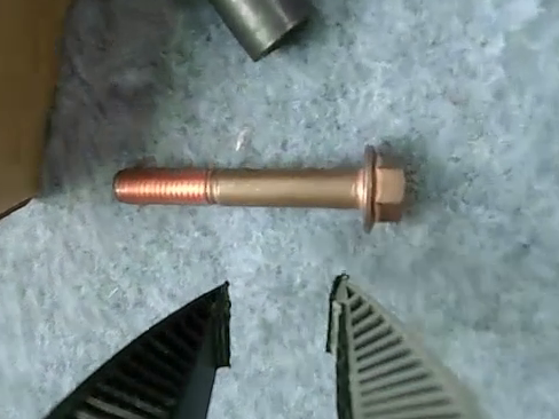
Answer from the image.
Compute the depth of the copper bolt at pixel (x=259, y=187) in camera coordinates.
(a) 24.0 centimeters
(b) 13.1 centimeters
(b) 13.1 centimeters
Compute the depth of the surface at (x=184, y=23) in camera coordinates.
(a) 3.0 centimeters
(b) 6.2 centimeters
(c) 12.8 centimeters
(c) 12.8 centimeters
Compute the depth of the surface at (x=281, y=289) in camera coordinates.
(a) 14.7 centimeters
(b) 6.9 centimeters
(a) 14.7 centimeters
Compute the depth of the surface at (x=198, y=317) in camera coordinates.
(a) 32.9 centimeters
(b) 54.8 centimeters
(c) 19.7 centimeters
(d) 11.8 centimeters
(d) 11.8 centimeters
Compute the depth of the surface at (x=234, y=278) in camera coordinates.
(a) 29.7 centimeters
(b) 14.8 centimeters
(b) 14.8 centimeters
Compute the depth of the surface at (x=34, y=283) in camera coordinates.
(a) 23.3 centimeters
(b) 15.9 centimeters
(b) 15.9 centimeters
What's the camera depth reading for the surface at (x=22, y=236)?
(a) 7.8 centimeters
(b) 2.0 centimeters
(c) 4.0 centimeters
(d) 15.4 centimeters
(d) 15.4 centimeters
